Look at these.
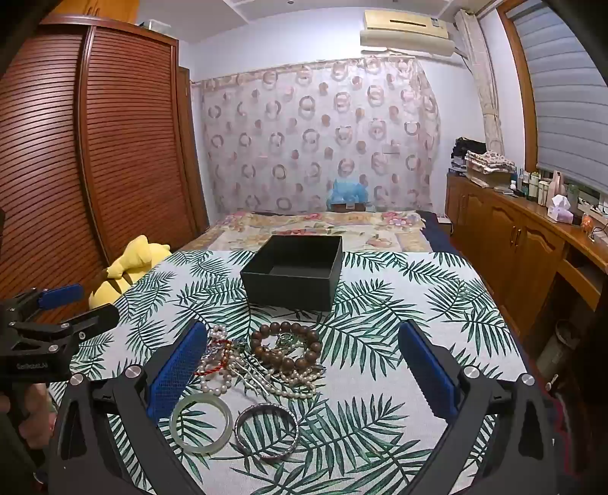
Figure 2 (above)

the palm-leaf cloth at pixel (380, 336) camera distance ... 27 cm
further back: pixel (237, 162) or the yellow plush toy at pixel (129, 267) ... pixel (237, 162)
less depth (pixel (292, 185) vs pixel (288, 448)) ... pixel (288, 448)
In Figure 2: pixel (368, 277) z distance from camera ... 38 cm
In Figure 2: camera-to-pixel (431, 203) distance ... 198 cm
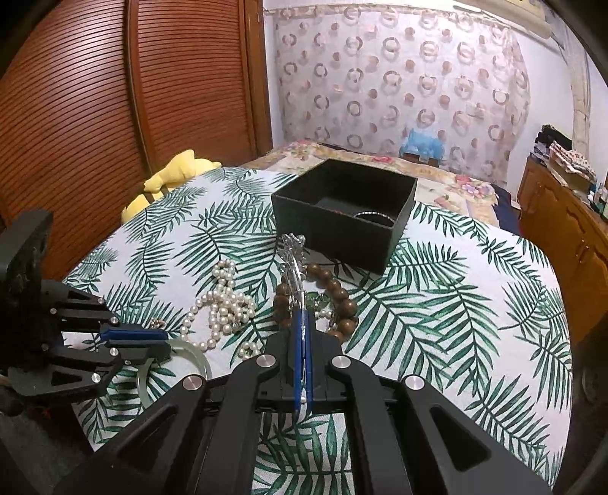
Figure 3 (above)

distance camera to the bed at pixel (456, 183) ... 105 cm
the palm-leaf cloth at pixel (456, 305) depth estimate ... 18 cm
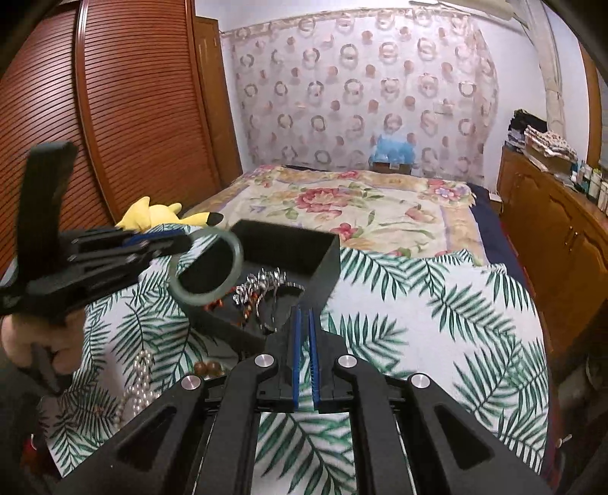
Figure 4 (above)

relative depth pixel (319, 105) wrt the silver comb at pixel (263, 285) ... 145 cm
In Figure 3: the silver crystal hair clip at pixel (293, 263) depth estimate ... 15 cm
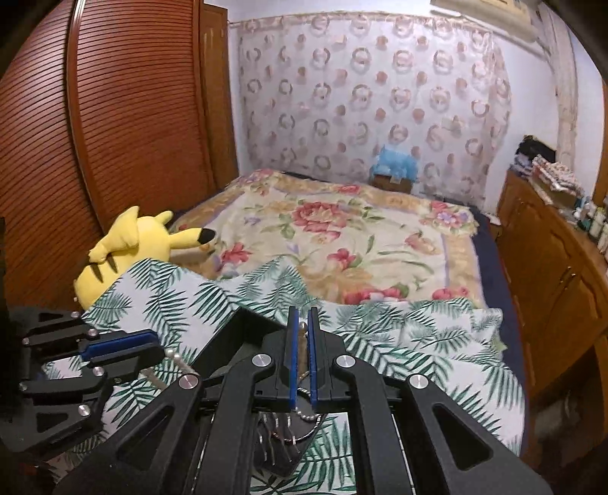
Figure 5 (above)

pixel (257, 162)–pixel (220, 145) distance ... 93 cm
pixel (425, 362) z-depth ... 23 cm
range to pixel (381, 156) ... 171 cm
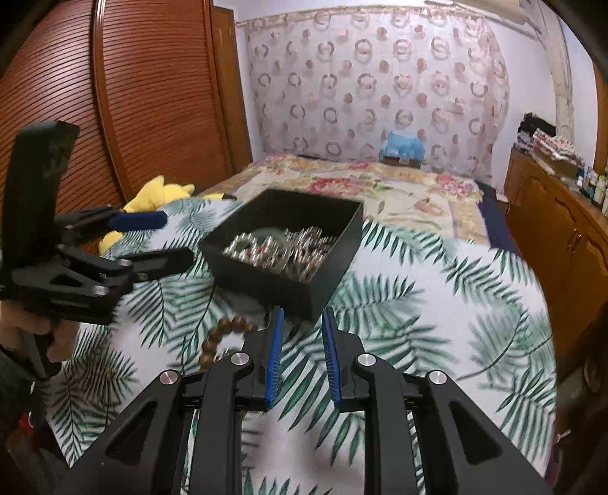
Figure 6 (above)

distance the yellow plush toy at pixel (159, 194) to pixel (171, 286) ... 56 cm
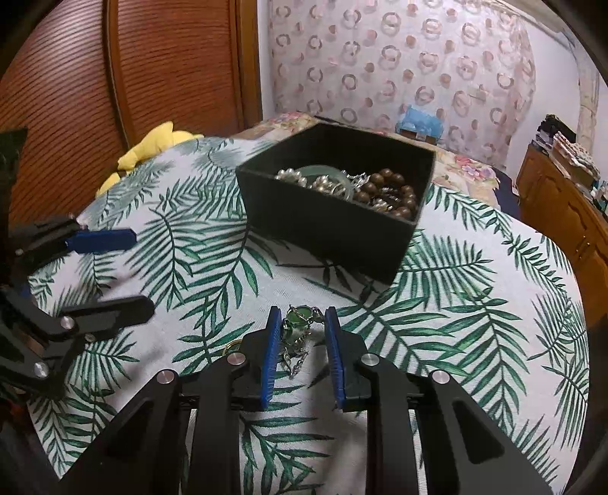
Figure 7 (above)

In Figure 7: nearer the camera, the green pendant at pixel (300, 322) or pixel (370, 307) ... the green pendant at pixel (300, 322)
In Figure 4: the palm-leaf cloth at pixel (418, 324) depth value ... 20 cm
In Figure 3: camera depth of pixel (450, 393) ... 13 cm
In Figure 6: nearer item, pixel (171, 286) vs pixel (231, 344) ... pixel (231, 344)
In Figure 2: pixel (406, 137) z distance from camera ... 176 cm
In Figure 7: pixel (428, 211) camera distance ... 21 cm
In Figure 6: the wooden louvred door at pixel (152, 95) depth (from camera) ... 71 cm
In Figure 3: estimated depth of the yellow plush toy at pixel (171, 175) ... 65 cm
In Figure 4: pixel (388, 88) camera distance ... 141 cm
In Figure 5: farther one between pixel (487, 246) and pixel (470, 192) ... pixel (470, 192)
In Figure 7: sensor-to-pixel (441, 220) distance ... 20 cm
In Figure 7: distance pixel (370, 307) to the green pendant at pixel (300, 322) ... 5 cm
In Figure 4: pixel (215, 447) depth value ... 4 cm
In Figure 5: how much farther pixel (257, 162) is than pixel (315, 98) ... 58 cm
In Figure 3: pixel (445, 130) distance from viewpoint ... 148 cm
